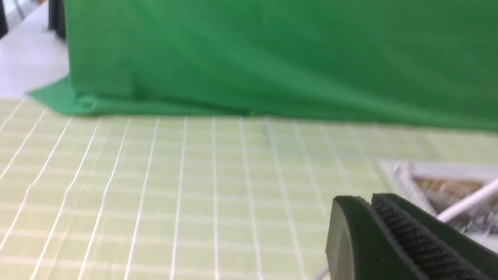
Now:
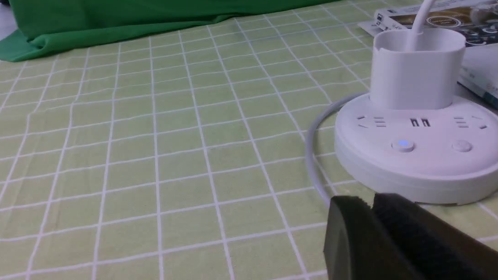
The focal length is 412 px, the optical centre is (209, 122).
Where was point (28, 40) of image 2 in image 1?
[77, 95]
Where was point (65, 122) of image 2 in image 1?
[97, 205]
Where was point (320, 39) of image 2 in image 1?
[340, 169]
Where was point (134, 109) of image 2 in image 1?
[160, 207]
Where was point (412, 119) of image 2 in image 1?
out of view
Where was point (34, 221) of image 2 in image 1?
out of view
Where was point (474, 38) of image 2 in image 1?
[478, 225]
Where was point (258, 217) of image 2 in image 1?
out of view
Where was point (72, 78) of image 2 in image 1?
[110, 151]
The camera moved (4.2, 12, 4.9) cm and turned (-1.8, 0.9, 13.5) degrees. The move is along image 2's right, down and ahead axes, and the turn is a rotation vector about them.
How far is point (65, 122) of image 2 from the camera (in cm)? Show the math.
Match in image 1: (97, 205)
Lens distortion: small
Without the rotation = (97, 205) rotated by (1.8, -0.9, -13.5) degrees = (112, 217)
Parallax in y = 217 − 122 = 95 px
Pixels from centre = 217 − 122 = 95 px
Depth = (focal length × move down − pixels from centre × move ahead) ÷ parallax = (412 × 12 − 95 × 4.9) ÷ 95 = (4944 − 465.5) ÷ 95 = 4478.5 ÷ 95 = 47.1 cm
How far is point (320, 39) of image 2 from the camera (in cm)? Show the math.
Match in image 1: (340, 169)
Lens distortion: small
Without the rotation = (340, 169) rotated by (1.8, -0.9, -13.5) degrees = (338, 125)
Parallax in y = 125 − 39 = 86 px
Pixels from centre = 125 − 122 = 3 px
Depth = (focal length × move down − pixels from centre × move ahead) ÷ parallax = (412 × 12 − 3 × 4.9) ÷ 86 = (4944 − 14.7) ÷ 86 = 4929.3 ÷ 86 = 57.3 cm
